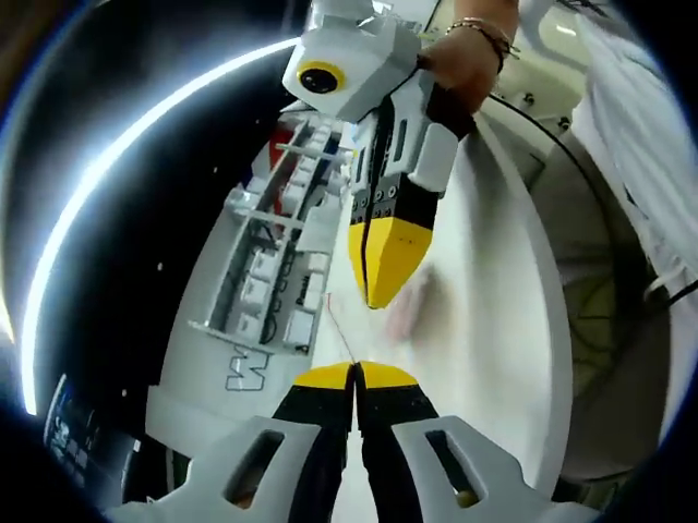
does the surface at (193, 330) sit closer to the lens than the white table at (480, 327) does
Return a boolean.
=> false
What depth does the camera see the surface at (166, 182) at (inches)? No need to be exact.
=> It's about 74 inches away.
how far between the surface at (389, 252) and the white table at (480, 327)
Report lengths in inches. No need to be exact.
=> roughly 3 inches
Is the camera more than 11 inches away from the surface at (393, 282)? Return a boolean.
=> false
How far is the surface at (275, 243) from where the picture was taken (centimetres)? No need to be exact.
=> 313 centimetres.
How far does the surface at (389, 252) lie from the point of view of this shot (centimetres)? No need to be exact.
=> Roughly 11 centimetres from the viewpoint.
